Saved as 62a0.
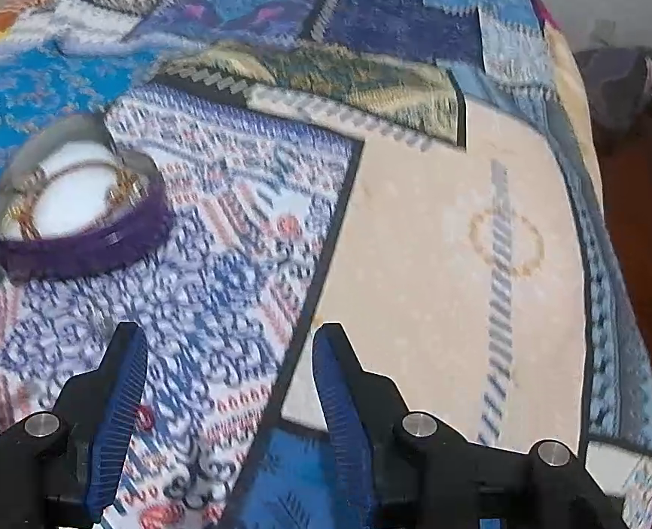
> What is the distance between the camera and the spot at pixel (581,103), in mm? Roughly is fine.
553 millimeters
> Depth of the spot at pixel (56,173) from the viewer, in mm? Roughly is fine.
226 millimeters
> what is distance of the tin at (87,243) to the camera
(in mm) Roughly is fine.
197 millimeters
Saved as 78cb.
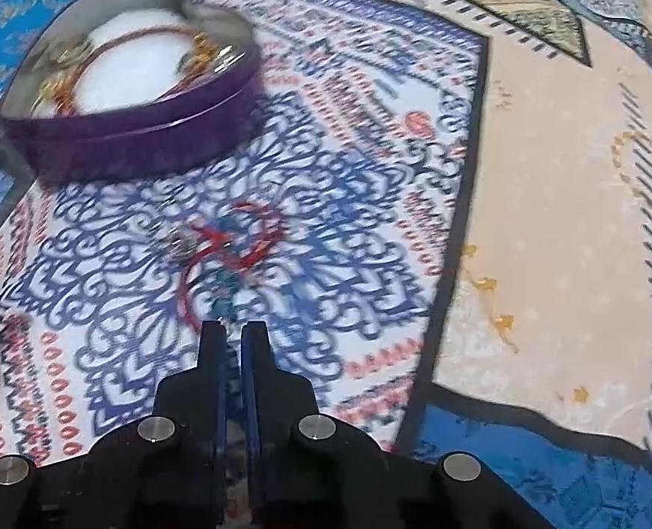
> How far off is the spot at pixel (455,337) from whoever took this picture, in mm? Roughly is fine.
143 millimeters
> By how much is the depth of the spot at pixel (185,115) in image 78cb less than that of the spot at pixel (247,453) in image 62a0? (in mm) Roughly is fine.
36 millimeters
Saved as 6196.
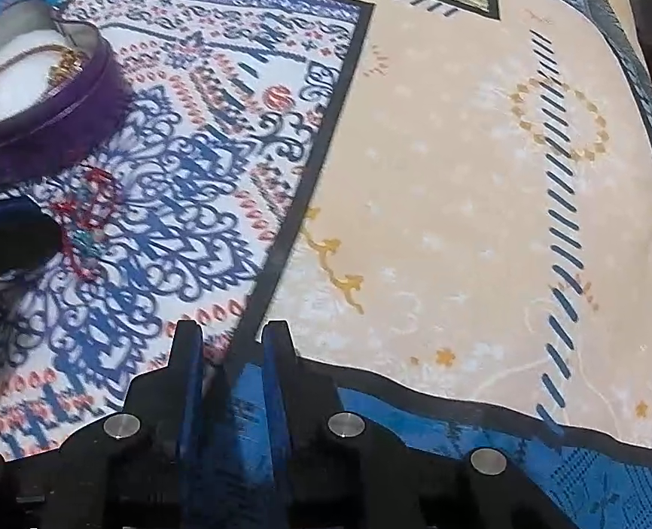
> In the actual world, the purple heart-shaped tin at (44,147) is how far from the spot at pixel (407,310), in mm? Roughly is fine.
147 millimeters
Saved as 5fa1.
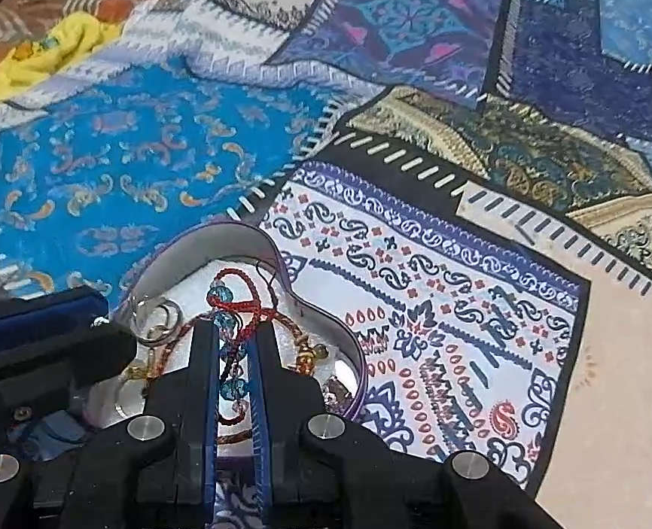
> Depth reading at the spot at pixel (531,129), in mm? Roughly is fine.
320 millimeters
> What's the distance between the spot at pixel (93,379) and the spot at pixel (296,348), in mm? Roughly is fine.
78 millimeters
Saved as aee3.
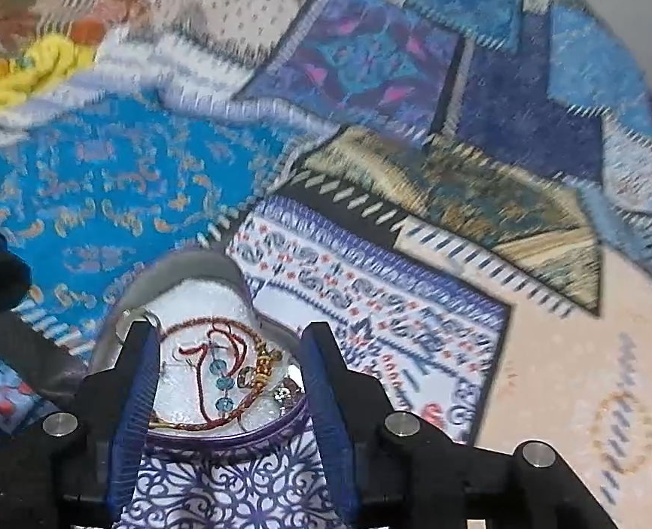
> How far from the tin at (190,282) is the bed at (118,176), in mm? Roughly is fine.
111 millimeters
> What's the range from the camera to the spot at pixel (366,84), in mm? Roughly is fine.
472 millimeters
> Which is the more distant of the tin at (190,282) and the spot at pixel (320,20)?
the spot at pixel (320,20)
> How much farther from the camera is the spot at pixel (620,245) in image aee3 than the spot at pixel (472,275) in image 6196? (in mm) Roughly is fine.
189 millimeters
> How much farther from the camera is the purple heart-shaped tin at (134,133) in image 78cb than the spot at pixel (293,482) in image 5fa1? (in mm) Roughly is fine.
64 millimeters
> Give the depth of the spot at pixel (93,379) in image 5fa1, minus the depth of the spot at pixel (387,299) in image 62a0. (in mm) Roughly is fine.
-129 millimeters
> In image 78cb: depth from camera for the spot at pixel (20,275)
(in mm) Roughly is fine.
133 millimeters
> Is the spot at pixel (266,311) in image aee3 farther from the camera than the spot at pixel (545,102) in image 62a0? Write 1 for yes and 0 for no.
0
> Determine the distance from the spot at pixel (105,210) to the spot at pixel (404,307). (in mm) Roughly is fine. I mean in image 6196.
109 millimeters
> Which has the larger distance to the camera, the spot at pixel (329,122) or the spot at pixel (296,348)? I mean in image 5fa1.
the spot at pixel (329,122)
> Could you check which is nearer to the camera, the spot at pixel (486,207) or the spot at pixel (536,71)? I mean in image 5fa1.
the spot at pixel (486,207)
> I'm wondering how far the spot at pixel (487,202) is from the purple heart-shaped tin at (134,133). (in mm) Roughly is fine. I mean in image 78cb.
131 millimeters
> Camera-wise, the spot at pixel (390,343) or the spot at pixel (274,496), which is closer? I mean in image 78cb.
the spot at pixel (274,496)
